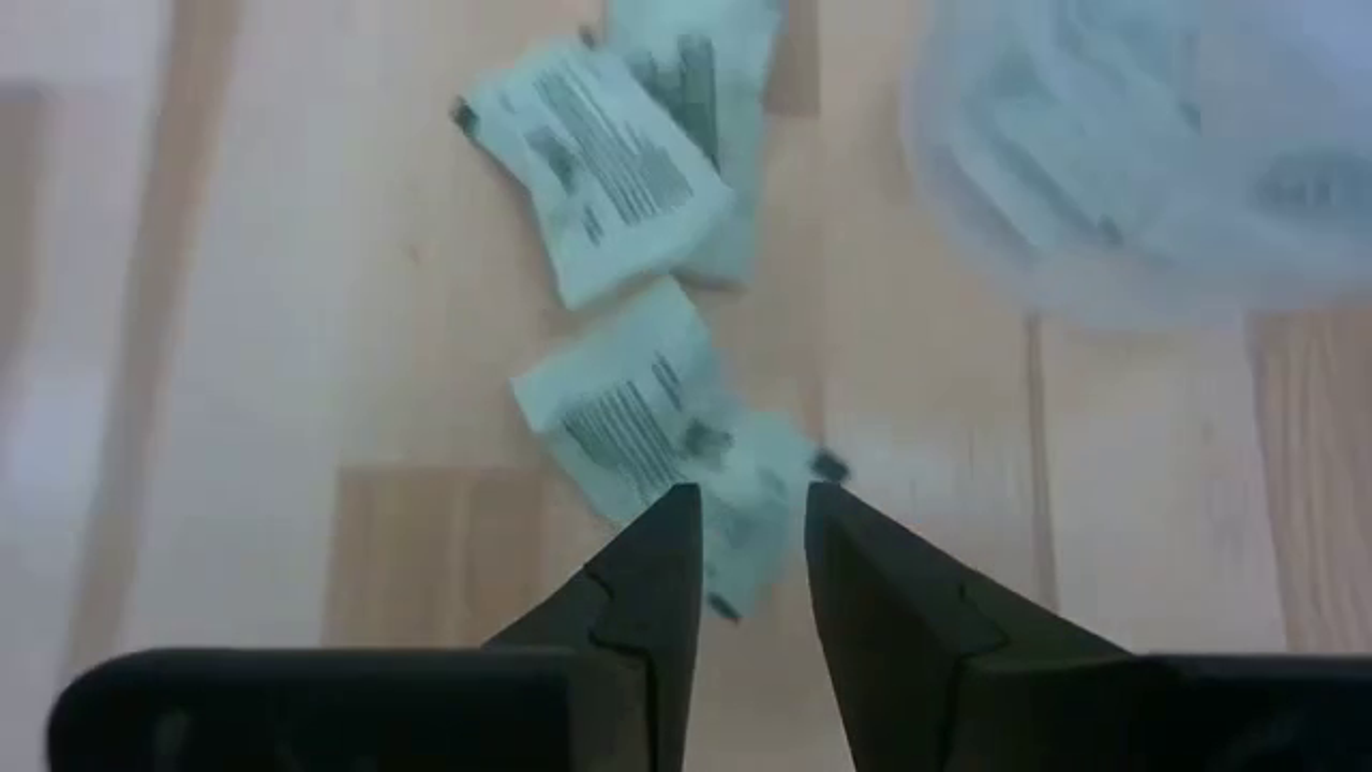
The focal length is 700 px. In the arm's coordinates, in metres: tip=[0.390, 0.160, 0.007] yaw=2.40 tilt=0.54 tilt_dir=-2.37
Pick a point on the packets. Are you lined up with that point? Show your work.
Packets: pixel (622, 397)
Going straight down, the gripper lands at: (743, 506)
Offset right in the picture ≈ -0.022 m
Offset up in the picture ≈ 0.019 m
Picture right, in the arm's axes = (cos(yaw), sin(yaw)) = (cos(2.40), sin(2.40)) = (-0.737, 0.675)
Picture up, in the arm's axes = (-sin(yaw), cos(yaw)) = (-0.675, -0.737)
Move = offset right · picture right + offset up · picture up = -0.022 · (-0.737, 0.675) + 0.019 · (-0.675, -0.737) = (0.003, -0.029) m
Target = tip + move = (0.390, 0.160) + (0.003, -0.029) = (0.393, 0.131) m
Distance to move = √(0.003² + (-0.029)²) = 0.029 m
Lined up (within 0.02 m)? 0.029 ≥ 0.02, so no
